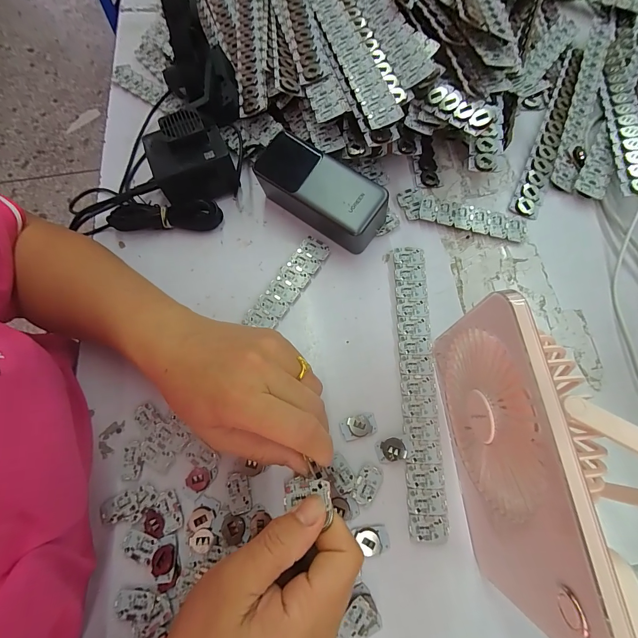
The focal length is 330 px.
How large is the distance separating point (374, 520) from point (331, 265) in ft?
0.75

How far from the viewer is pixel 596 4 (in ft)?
1.38

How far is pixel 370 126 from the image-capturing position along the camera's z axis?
0.958 feet

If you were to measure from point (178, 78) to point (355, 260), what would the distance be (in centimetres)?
28.7

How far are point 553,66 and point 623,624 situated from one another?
0.53 metres

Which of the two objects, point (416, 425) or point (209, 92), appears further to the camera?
point (209, 92)

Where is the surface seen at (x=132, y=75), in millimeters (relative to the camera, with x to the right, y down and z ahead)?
(-244, -319, 427)

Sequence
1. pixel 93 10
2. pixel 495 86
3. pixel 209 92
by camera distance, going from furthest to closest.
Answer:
pixel 93 10 > pixel 209 92 > pixel 495 86

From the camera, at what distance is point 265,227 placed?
0.35 m

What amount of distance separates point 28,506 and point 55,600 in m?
0.06

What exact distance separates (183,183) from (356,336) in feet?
0.75

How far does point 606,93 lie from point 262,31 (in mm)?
398

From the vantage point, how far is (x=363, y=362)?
0.30 meters

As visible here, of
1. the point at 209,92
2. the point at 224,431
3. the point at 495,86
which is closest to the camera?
the point at 224,431

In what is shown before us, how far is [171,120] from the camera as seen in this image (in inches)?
12.81

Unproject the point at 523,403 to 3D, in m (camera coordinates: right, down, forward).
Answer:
(0.125, 0.052, 0.200)

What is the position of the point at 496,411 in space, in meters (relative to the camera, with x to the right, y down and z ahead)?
(0.115, 0.060, 0.211)

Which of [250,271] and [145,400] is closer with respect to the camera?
[145,400]

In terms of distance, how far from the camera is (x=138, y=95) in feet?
1.36

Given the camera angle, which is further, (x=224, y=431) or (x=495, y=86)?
(x=495, y=86)

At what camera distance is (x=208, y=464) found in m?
0.27

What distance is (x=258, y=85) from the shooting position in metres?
0.35

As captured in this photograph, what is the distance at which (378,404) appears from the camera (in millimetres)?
286
